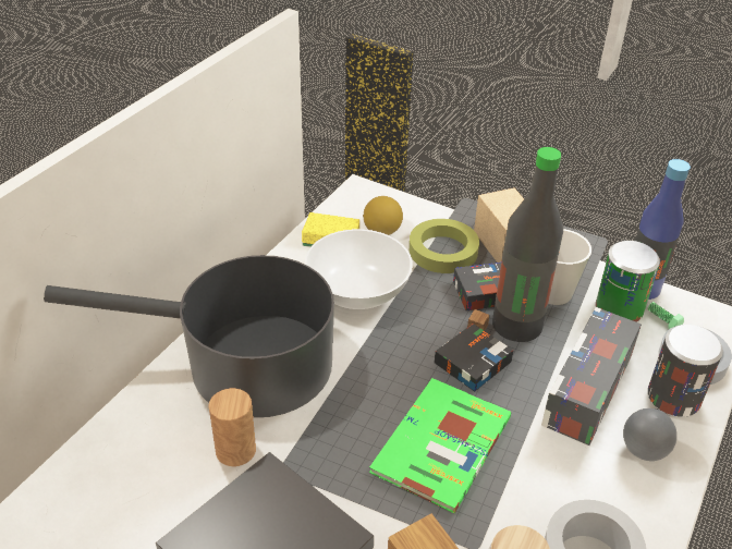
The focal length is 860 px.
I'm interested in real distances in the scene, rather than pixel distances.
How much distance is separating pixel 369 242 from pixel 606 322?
1.275 ft

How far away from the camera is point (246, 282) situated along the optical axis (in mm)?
1236

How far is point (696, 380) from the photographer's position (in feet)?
3.603

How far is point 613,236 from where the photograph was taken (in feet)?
9.347

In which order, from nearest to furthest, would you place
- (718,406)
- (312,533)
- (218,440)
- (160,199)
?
(312,533), (218,440), (718,406), (160,199)

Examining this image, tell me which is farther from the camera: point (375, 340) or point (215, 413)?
point (375, 340)

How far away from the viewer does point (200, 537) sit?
974 millimetres

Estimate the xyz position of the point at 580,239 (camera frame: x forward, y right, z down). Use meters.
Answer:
(1.299, 0.326, -0.054)

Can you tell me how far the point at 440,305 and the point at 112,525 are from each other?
0.559m

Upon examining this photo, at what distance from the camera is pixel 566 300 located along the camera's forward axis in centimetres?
131.4

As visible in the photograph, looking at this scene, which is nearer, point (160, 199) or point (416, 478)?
point (416, 478)

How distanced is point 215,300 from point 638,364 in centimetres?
61.2

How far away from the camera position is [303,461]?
108.6 cm

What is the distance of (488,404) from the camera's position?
114.6 centimetres

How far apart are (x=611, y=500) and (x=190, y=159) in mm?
779

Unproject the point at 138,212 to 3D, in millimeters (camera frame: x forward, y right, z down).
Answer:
(1261, -328, -89)

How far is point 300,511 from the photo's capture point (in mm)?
1001
